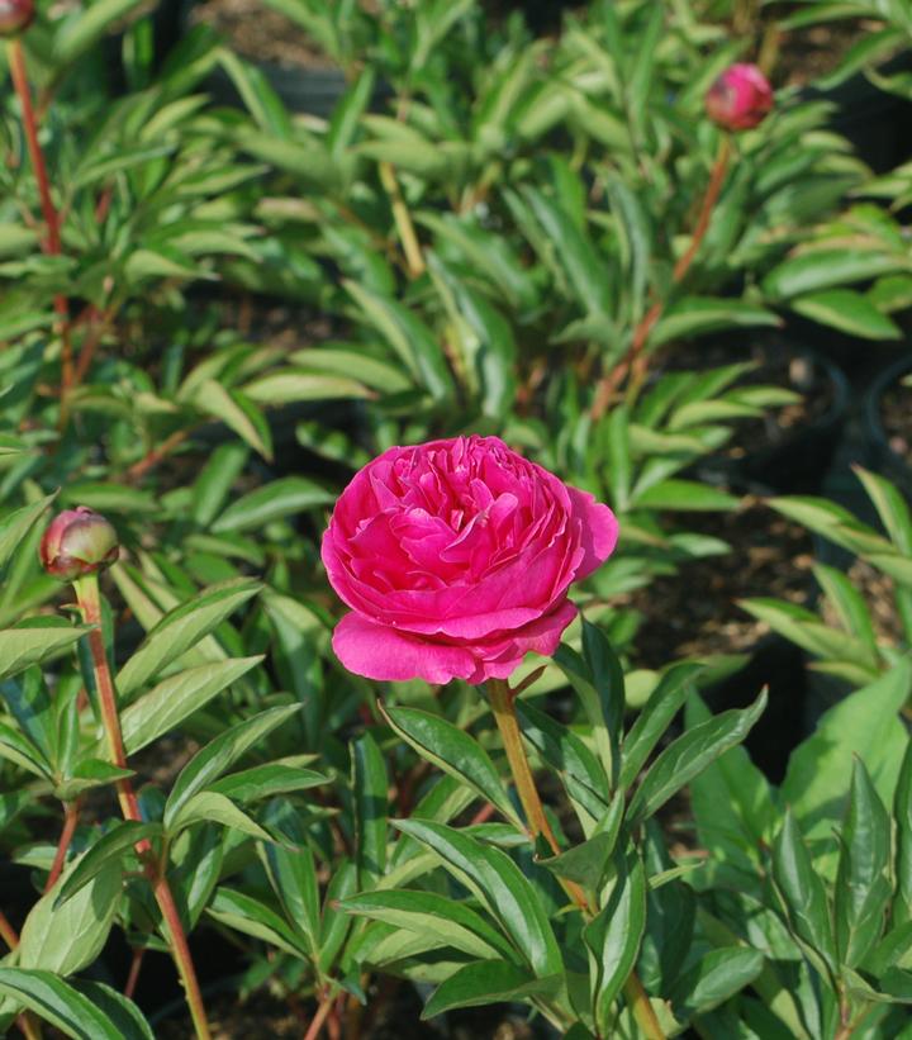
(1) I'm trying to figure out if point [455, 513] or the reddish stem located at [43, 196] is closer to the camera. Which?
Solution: Point [455, 513].
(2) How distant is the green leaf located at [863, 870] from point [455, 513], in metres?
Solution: Approx. 0.247 m.
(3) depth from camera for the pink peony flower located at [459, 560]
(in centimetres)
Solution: Approx. 77.4 cm.
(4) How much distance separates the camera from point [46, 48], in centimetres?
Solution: Approx. 139.2 cm.
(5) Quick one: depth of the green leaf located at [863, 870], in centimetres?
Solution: Approx. 90.4 cm.
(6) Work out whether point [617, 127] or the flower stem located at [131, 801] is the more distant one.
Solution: Point [617, 127].
